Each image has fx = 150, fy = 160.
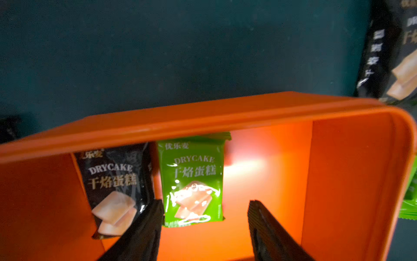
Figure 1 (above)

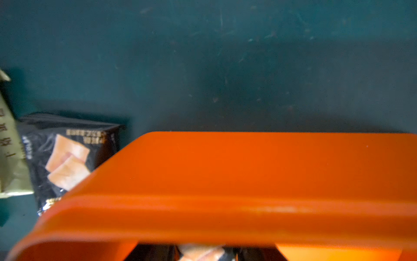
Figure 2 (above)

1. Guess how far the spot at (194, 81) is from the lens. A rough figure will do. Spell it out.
eight centimetres
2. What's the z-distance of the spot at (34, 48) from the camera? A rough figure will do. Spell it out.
eight centimetres
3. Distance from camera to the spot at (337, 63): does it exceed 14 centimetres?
no
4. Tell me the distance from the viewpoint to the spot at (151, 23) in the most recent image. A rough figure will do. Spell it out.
seven centimetres
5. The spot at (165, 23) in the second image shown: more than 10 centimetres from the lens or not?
no
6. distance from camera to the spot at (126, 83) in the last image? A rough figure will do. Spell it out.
eight centimetres
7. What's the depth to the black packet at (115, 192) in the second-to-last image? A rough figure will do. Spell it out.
ten centimetres
